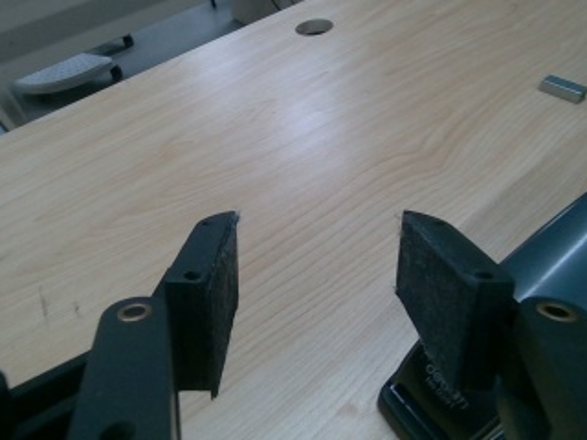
What's the camera depth reading for point (x=221, y=28)? A rough figure will do. ~2009 millimeters.
Which has the larger depth value, point (x=272, y=57) or point (x=343, y=198)? Point (x=272, y=57).
Looking at this photo, is point (x=343, y=404) or the stapler @ (x=586, y=257) farther from where the picture was taken? Point (x=343, y=404).
What is the distance between the camera and point (x=120, y=292)? A rough figure will do. ~277 millimeters.
Where along the depth axis is point (x=298, y=145), counting from the camera? A rough figure will do. ~360 millimeters.
How far from the camera would you say point (x=474, y=48) is? A rough figure will do. ~431 millimeters.
Could you work out the distance between the stapler @ (x=586, y=257) and point (x=298, y=145)? A rough figure will do. ~244 millimeters.
